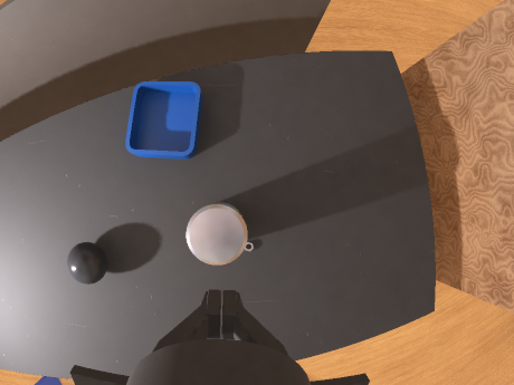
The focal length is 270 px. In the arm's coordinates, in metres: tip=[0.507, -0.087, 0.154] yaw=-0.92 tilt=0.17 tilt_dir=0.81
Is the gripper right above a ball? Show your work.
Ball: pixel (87, 262)
Where the gripper would land: (226, 260)
Gap right in the picture ~ -0.200 m
Gap up in the picture ~ -0.032 m
Picture right, in the arm's axes = (cos(yaw), sin(yaw)) = (cos(-0.92), sin(-0.92)) = (0.606, -0.796)
Picture up, in the arm's axes = (-sin(yaw), cos(yaw)) = (0.796, 0.606)
Move = gap right * picture right + gap up * picture up = -0.200 * (0.606, -0.796) + (-0.032) * (0.796, 0.606) = (-0.147, 0.140) m
Target = tip + move = (0.507, -0.087) + (-0.147, 0.140) = (0.360, 0.053) m
Length of the move = sqrt((-0.147)**2 + 0.140**2) = 0.203 m
Lined up (within 0.02 m)? 0.203 >= 0.02, so no
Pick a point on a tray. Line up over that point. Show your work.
Tray: pixel (164, 119)
Where the gripper would land: (226, 260)
Gap right in the picture ~ -0.103 m
Gap up in the picture ~ 0.185 m
Picture right, in the arm's axes = (cos(yaw), sin(yaw)) = (cos(-0.92), sin(-0.92)) = (0.606, -0.796)
Picture up, in the arm's axes = (-sin(yaw), cos(yaw)) = (0.796, 0.606)
Move = gap right * picture right + gap up * picture up = -0.103 * (0.606, -0.796) + 0.185 * (0.796, 0.606) = (0.085, 0.194) m
Target = tip + move = (0.507, -0.087) + (0.085, 0.194) = (0.592, 0.107) m
Length of the move = sqrt(0.085**2 + 0.194**2) = 0.212 m
Lined up already (within 0.02 m)? 0.212 >= 0.02, so no
